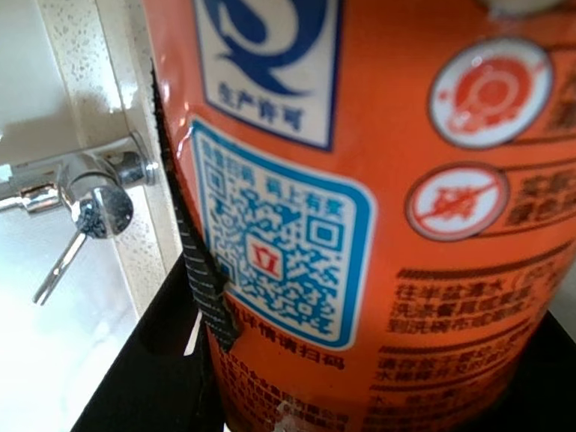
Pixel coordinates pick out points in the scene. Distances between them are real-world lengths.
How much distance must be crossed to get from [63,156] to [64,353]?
0.862 feet

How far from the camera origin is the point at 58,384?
22.31 inches

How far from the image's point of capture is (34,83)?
0.427m

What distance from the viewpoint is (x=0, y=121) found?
0.426 metres

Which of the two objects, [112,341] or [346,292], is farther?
[112,341]

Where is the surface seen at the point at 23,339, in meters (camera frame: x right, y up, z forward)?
(-0.287, -0.134, 0.522)

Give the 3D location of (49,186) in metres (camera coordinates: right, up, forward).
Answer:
(-0.193, 0.024, 0.395)

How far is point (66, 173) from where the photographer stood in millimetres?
398

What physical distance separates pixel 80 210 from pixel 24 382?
297mm

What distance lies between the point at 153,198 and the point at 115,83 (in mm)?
115

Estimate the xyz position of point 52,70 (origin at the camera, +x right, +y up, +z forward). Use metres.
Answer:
(-0.206, 0.127, 0.431)

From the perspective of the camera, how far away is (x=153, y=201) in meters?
0.504

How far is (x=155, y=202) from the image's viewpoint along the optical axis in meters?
0.502

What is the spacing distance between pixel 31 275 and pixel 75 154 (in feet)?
0.548

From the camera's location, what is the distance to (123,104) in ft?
1.538

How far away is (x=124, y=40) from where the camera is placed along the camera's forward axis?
41.7 centimetres

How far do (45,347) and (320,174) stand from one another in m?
0.585

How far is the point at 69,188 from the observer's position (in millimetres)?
386
